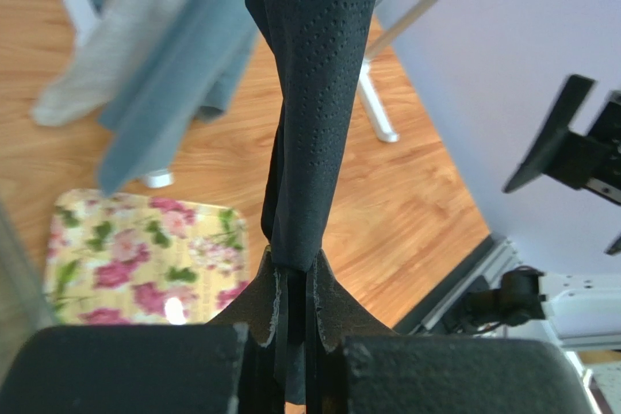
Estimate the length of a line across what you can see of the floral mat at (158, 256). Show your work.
Physical size ≈ 22.2 cm
Endpoints: (46, 256), (247, 256)
Size in pixels = 247 - 46 = 201 px
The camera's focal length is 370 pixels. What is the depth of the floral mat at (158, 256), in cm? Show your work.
Depth = focal length × physical size / size in pixels = 370 × 22.2 / 201 = 40.9 cm
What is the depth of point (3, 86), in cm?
39.7
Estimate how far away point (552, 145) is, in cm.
34.8
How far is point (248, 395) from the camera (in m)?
0.040
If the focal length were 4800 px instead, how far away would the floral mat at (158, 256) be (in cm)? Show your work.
Depth = focal length × physical size / size in pixels = 4800 × 22.2 / 201 = 530.1 cm
